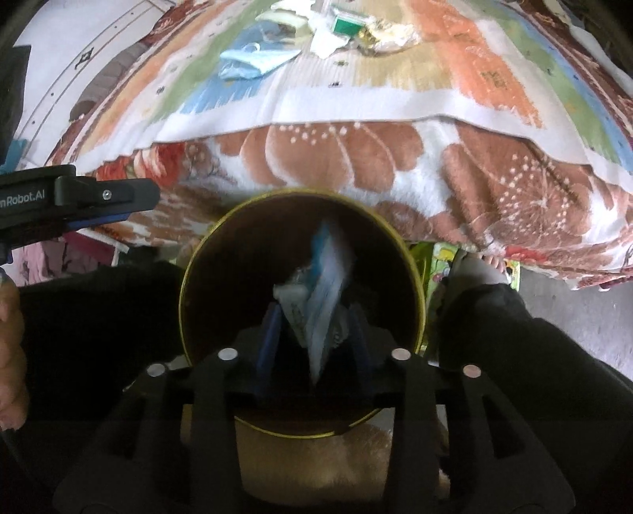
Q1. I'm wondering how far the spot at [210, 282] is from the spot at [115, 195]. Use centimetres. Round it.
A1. ~20 cm

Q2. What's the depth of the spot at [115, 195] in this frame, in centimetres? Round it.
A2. ~9 cm

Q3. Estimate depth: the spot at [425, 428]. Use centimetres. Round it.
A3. ~4 cm

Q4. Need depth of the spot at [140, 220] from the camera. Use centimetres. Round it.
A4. ~49 cm

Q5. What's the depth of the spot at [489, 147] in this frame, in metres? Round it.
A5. ~0.16 m

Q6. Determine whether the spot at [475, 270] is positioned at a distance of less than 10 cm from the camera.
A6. no

